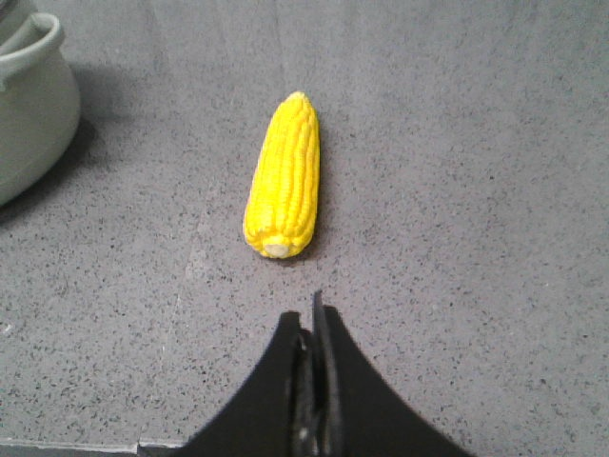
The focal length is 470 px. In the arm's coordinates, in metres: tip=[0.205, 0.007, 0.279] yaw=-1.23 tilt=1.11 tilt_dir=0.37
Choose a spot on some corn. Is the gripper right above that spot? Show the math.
Corn: at (282, 204)
Going straight down, the gripper lands: below the image
Error right in the image ≈ -0.025 m
Error up in the image ≈ 0.171 m
Image right, in the arm's axes = (cos(yaw), sin(yaw)) = (cos(-1.23), sin(-1.23)) = (0.334, -0.942)
Image up, in the arm's axes = (-sin(yaw), cos(yaw)) = (0.942, 0.334)
Move = error right × image right + error up × image up = -0.025 × (0.334, -0.942) + 0.171 × (0.942, 0.334) = (0.153, 0.081) m
New position = tip + move = (0.205, 0.007) + (0.153, 0.081) = (0.358, 0.088) m
Length of the move = √(0.153² + 0.081²) = 0.173 m
Lined up (within 0.02 m)? 0.173 ≥ 0.02, so no
